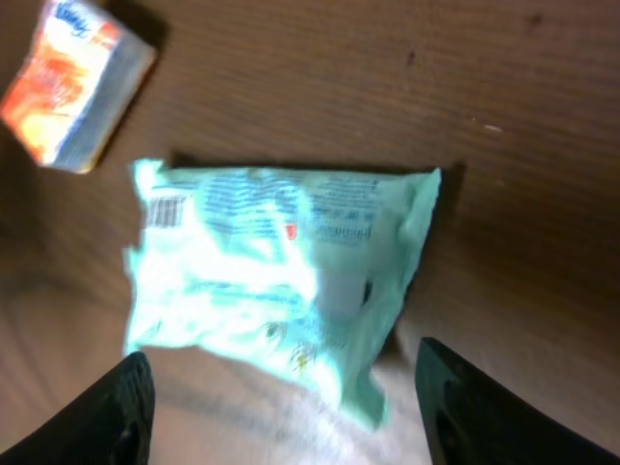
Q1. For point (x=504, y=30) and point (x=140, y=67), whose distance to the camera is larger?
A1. Looks like point (x=140, y=67).

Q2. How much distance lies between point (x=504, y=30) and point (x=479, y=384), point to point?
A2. approx 11.8 cm

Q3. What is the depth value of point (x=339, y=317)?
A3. 13.1 cm, roughly.

